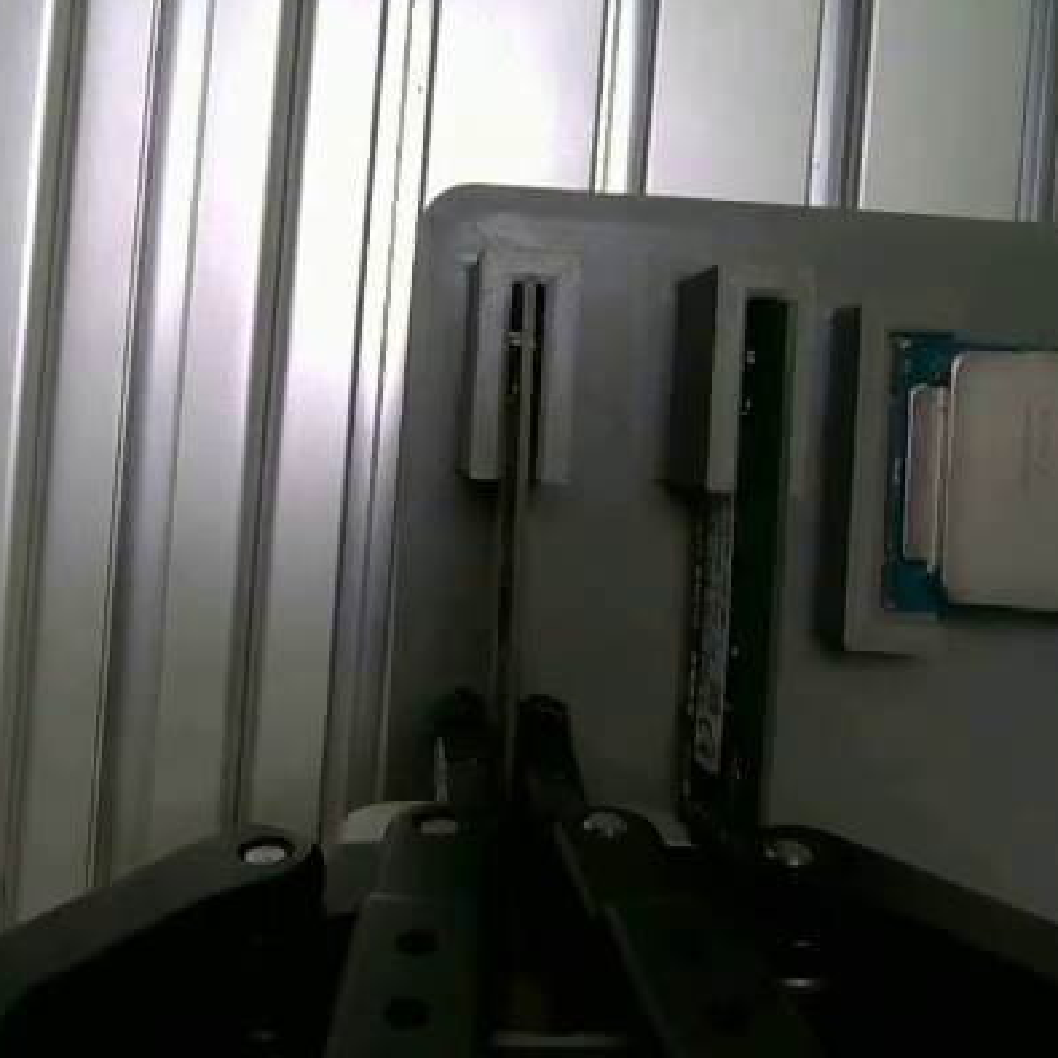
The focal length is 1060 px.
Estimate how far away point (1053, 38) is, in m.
0.196
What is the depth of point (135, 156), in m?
0.186
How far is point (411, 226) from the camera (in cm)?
18.9
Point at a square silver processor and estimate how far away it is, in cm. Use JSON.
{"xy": [1051, 456], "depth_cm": 17.1}
